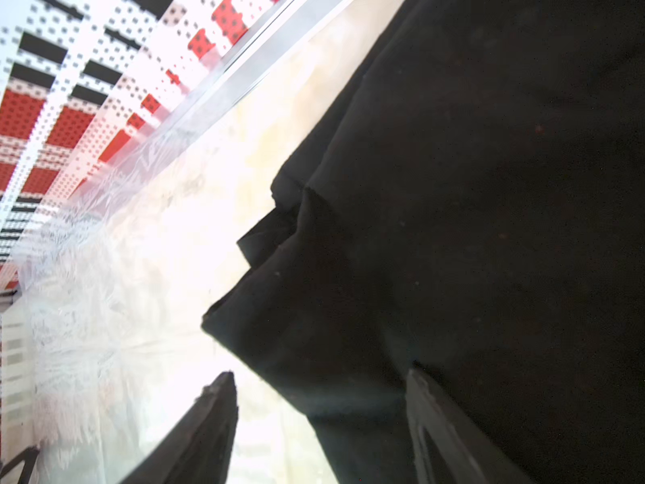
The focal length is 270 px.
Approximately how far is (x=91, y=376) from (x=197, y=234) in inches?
8.84

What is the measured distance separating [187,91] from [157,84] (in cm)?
2.5

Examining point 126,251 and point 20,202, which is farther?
point 20,202

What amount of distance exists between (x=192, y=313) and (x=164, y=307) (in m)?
0.038

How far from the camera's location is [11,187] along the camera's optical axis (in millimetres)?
303

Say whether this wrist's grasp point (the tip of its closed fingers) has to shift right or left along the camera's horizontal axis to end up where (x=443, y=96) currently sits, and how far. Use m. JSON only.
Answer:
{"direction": "right", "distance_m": 0.042}

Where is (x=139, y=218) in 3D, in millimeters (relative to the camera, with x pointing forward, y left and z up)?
(244, 168, 21)

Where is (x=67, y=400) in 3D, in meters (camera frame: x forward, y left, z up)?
(0.318, 0.304, -0.176)

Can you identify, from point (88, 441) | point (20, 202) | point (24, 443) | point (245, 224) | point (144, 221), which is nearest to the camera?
point (245, 224)

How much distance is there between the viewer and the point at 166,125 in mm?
233

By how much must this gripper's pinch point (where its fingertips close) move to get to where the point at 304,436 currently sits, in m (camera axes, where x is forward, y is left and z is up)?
(0.037, 0.008, -0.039)

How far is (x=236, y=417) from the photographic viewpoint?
98 mm

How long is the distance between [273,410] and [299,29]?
0.664 ft

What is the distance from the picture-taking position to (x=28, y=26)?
162 millimetres

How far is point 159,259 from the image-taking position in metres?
0.220

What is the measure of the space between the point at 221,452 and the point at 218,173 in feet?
0.490

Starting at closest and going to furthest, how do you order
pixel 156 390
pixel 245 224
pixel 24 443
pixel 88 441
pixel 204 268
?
pixel 245 224 < pixel 204 268 < pixel 156 390 < pixel 88 441 < pixel 24 443

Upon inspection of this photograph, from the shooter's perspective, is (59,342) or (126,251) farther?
(59,342)

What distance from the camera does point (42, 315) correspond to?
0.398 m

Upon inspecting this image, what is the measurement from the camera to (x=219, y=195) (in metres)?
0.181

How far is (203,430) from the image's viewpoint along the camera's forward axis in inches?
2.89

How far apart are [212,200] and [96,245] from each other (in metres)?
0.211

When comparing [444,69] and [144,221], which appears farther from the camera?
[144,221]

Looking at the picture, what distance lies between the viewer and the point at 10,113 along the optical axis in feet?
0.707

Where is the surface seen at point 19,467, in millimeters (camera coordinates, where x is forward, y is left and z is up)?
(375, 426, -295)

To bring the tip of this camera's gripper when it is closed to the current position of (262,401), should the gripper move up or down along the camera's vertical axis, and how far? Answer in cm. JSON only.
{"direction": "down", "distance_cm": 3.2}

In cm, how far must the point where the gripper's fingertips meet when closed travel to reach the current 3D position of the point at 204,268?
12.4
